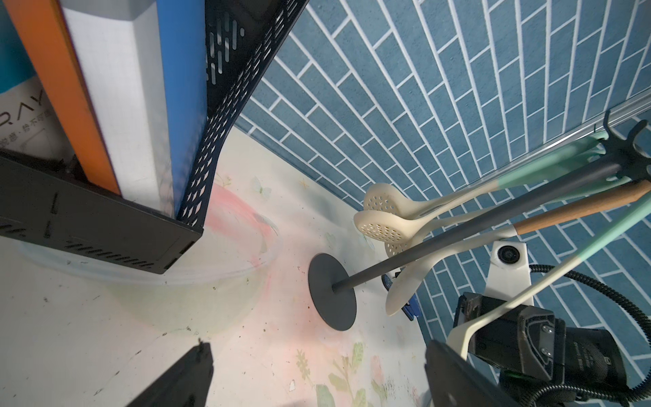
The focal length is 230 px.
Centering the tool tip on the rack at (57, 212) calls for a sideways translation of 175 mm left.
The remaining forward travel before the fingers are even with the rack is 76 mm.
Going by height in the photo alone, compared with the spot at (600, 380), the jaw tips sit higher.
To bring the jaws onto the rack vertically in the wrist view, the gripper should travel 22 mm up.
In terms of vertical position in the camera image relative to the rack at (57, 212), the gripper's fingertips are further down.
